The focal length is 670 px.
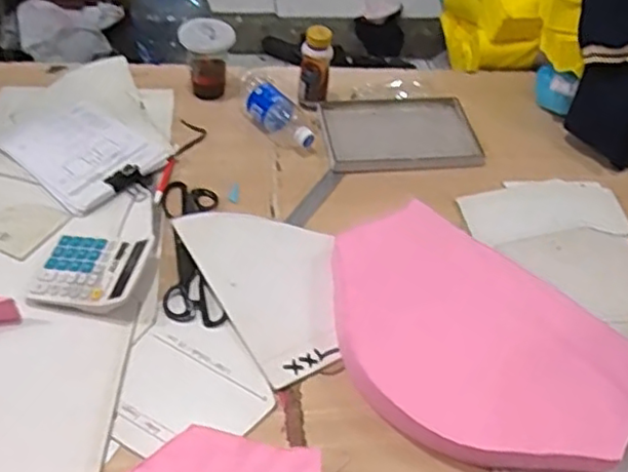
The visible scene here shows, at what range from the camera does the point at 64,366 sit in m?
0.80

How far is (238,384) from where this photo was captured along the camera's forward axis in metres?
0.81

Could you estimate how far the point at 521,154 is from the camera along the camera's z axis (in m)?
1.21

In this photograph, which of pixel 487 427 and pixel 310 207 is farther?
pixel 310 207

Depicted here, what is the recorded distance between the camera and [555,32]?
1.18 m

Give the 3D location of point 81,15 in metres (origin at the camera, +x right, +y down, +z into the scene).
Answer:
(-0.825, -0.781, 2.377)

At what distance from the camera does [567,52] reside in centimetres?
117.3

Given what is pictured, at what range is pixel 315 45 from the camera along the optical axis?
1.14 metres

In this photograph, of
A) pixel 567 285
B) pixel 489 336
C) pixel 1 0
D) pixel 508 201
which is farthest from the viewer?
pixel 1 0

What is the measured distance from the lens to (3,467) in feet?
2.35

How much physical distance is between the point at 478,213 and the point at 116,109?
25.13 inches

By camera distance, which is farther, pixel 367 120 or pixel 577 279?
pixel 367 120

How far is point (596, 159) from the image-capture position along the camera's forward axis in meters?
1.22

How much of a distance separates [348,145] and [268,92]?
0.16 metres

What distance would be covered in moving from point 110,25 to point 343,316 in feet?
6.52

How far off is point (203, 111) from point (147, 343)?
1.641 ft

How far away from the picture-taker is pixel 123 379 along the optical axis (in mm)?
800

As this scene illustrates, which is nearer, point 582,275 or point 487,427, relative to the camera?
point 487,427

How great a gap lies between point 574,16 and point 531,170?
0.893 ft

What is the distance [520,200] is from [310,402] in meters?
0.50

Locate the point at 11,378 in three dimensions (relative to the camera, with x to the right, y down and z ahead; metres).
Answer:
(-0.356, 0.167, 0.789)

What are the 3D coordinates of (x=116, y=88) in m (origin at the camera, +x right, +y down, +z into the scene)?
(-0.357, -0.266, 1.210)

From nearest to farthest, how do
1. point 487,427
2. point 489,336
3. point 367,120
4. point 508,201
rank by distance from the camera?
point 487,427 < point 489,336 < point 508,201 < point 367,120
